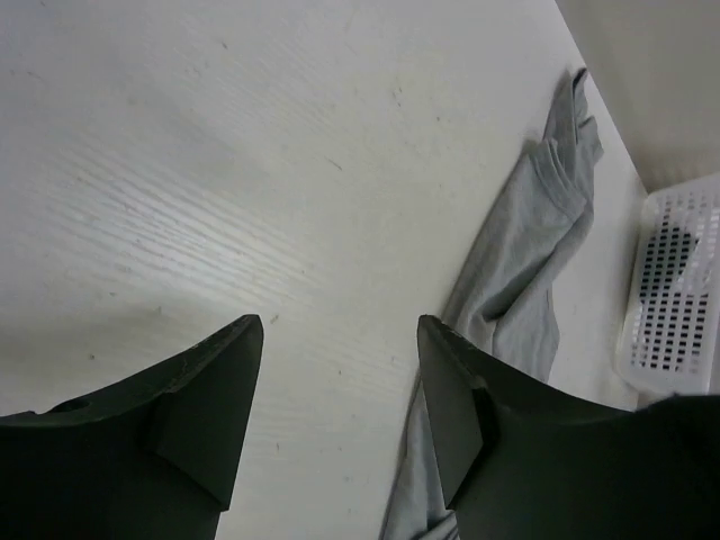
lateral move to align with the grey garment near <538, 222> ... 16.8 centimeters to the right.
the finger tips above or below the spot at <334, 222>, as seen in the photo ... Below.
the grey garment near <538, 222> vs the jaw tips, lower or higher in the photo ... Higher.
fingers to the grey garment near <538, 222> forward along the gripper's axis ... 19.6 centimeters.
